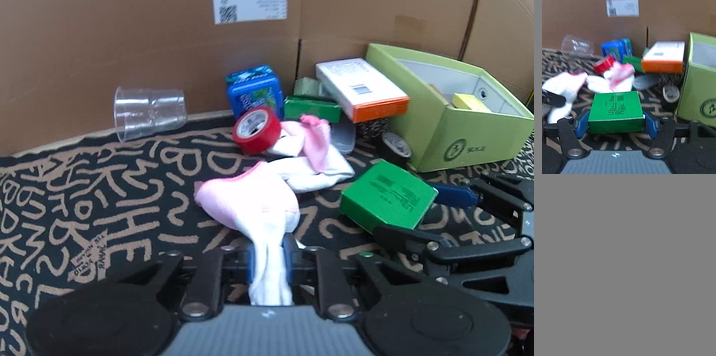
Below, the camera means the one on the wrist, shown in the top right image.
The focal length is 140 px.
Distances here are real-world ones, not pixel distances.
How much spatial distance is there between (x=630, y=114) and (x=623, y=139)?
0.048 m

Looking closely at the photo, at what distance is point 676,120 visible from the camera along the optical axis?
0.180 metres

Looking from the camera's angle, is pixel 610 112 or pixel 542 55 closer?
pixel 610 112

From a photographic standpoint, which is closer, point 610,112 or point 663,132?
point 663,132

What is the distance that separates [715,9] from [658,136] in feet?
0.885

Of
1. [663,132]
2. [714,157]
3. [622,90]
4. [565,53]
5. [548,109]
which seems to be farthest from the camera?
[565,53]

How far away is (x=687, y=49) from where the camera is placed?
0.269 meters

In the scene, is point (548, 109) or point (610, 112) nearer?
point (610, 112)

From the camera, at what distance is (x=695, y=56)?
263 mm

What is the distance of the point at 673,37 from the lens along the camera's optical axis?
271 mm

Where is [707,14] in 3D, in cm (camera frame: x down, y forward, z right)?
(-14.0, 21.5, 15.9)

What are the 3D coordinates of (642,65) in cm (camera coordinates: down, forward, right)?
(-3.3, 21.3, 2.2)

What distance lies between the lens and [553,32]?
1.233 feet

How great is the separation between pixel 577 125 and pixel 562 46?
0.296 m

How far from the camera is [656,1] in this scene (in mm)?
239

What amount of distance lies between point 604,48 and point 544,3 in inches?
11.42

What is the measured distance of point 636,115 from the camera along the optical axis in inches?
5.09

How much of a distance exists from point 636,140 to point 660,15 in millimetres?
238

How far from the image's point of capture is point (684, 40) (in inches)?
10.47

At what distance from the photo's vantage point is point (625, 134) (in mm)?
166

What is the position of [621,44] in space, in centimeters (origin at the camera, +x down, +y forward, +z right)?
(-8.7, 27.2, -1.5)

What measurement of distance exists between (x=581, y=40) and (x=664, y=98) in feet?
0.872

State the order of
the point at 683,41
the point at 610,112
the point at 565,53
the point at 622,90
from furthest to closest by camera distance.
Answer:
the point at 565,53
the point at 683,41
the point at 622,90
the point at 610,112
